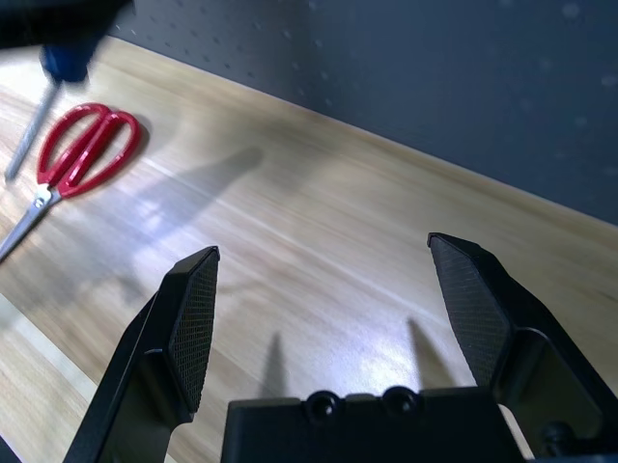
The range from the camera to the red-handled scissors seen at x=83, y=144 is 30.0 cm.
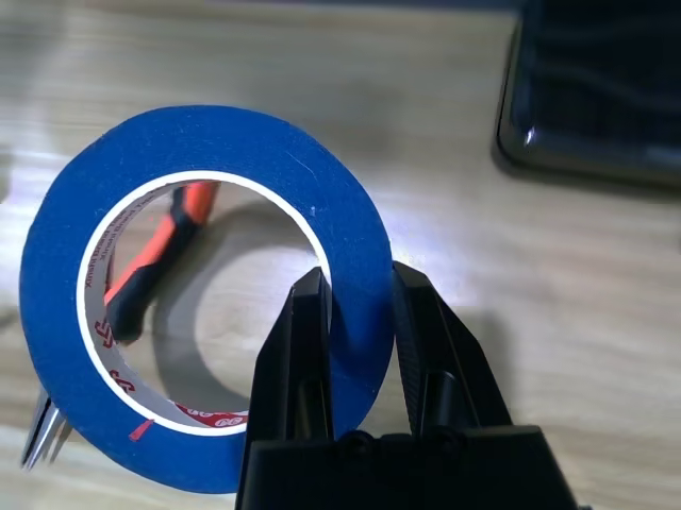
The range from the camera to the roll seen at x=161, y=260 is 20.4 cm.
